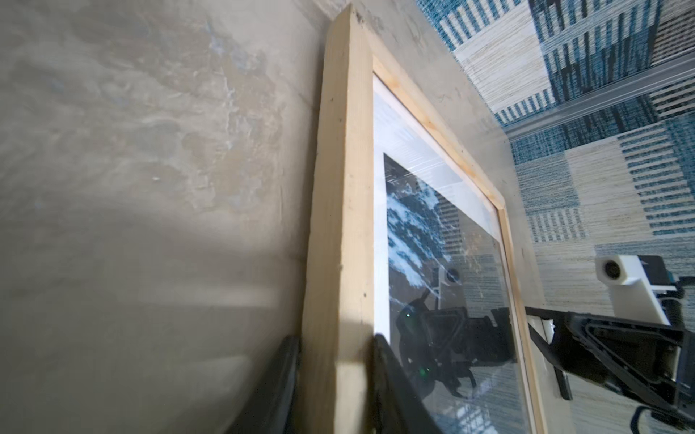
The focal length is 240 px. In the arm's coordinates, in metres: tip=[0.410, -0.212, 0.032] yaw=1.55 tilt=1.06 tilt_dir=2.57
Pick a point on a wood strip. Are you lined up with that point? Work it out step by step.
Wood strip: at (338, 296)
Where the gripper would land if lowered straight down: (332, 350)
Error right in the image: about -0.008 m (as if seen from straight overhead; perspective puts the point's pixel right of the landing spot)
Error up in the image: about 0.018 m
Image right, in the arm's axes = (cos(yaw), sin(yaw)) = (cos(1.55), sin(1.55)) = (0.021, 1.000)
Image up, in the arm's axes = (-sin(yaw), cos(yaw)) = (-1.000, 0.021)
Move = error right * image right + error up * image up = -0.008 * (0.021, 1.000) + 0.018 * (-1.000, 0.021) = (-0.018, -0.008) m
New position = tip + move = (0.410, -0.212) + (-0.018, -0.008) = (0.392, -0.220) m
Distance to move = sqrt((-0.018)^2 + (-0.008)^2) = 0.01970 m
Lined up (within 0.02 m)? 0.01970 < 0.02, so yes
